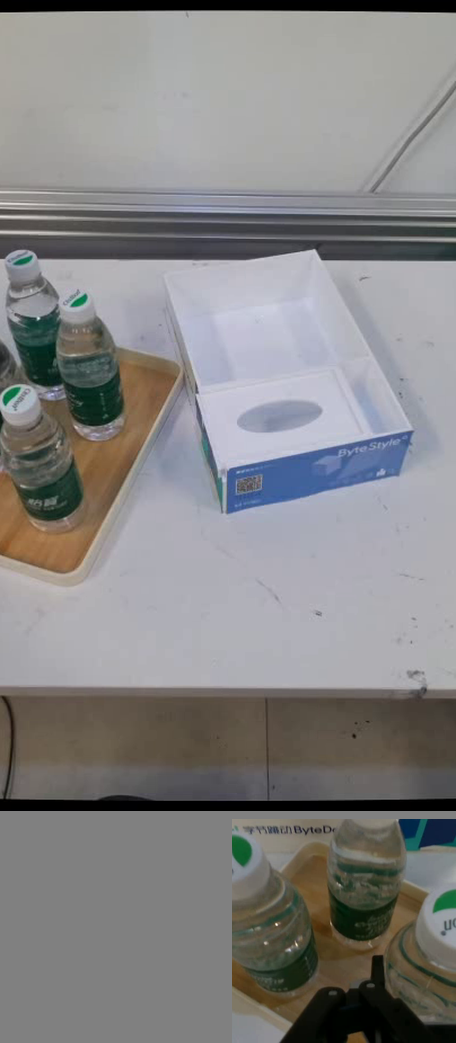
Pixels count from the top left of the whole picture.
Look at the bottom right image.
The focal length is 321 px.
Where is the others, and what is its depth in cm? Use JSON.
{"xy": [366, 868], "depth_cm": 21.5}
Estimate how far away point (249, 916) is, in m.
0.184
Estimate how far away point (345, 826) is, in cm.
20.7
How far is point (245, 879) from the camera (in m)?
0.159
